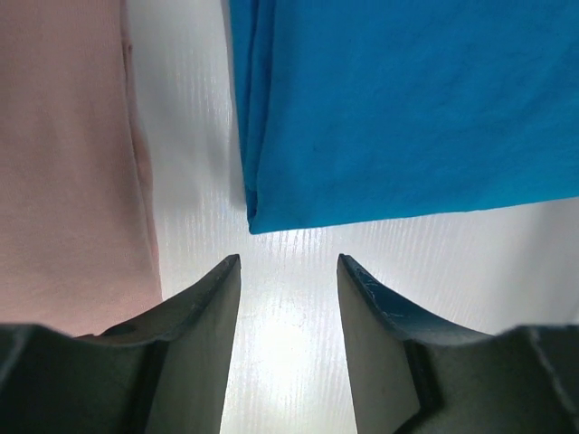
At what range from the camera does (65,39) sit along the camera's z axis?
0.349ft

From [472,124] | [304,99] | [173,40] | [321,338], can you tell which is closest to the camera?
[173,40]

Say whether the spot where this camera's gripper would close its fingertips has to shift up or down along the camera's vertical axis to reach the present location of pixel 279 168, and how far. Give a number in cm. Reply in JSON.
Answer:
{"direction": "up", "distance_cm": 4.0}

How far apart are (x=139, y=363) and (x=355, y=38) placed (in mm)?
138

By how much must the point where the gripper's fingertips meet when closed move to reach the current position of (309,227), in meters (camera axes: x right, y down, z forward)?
(0.011, -0.013, 0.027)

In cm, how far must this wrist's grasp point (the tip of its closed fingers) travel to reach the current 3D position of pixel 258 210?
3.0

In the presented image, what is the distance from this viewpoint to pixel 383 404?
7.6 centimetres

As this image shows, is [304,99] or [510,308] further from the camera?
[510,308]

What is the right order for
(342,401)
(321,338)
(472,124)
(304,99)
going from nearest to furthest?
(304,99), (472,124), (321,338), (342,401)

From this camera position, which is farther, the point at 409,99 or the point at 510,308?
the point at 510,308

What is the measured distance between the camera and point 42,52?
0.348 feet

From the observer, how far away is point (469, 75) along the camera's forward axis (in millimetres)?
165

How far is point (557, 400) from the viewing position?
31mm

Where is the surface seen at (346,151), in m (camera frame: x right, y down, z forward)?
(0.026, -0.032, 0.164)

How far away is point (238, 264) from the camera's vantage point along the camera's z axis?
138mm

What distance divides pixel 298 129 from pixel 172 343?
0.361 ft

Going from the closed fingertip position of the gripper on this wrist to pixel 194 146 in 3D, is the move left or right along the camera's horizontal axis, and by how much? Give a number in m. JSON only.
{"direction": "left", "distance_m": 0.038}

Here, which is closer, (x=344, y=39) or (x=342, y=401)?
(x=344, y=39)

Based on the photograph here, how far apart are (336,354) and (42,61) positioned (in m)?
0.219

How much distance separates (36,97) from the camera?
111mm

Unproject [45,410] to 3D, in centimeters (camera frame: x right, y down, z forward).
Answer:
(-2.6, 2.0, 3.7)

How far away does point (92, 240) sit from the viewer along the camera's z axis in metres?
0.137

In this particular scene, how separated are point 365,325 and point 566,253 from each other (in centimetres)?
26.8

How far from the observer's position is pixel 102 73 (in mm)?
113

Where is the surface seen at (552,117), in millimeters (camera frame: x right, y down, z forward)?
(144, -55, 189)

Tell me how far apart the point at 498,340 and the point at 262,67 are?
0.419 ft

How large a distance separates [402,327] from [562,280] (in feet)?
0.990
